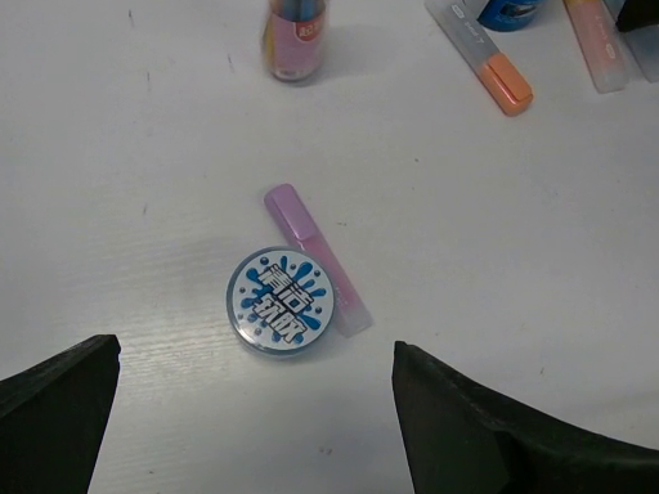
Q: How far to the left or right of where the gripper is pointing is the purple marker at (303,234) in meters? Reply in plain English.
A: The sideways correction needed to align the end effector with the purple marker at (303,234) is 0.026 metres right.
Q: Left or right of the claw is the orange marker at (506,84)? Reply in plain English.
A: Relative to the end effector, the orange marker at (506,84) falls on the right.
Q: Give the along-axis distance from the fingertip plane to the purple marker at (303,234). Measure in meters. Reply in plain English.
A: Projected onto the approach axis, the distance from the fingertips to the purple marker at (303,234) comes to 0.174 metres.
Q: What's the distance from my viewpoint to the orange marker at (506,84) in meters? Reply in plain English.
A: The distance between the lens and the orange marker at (506,84) is 0.377 metres.
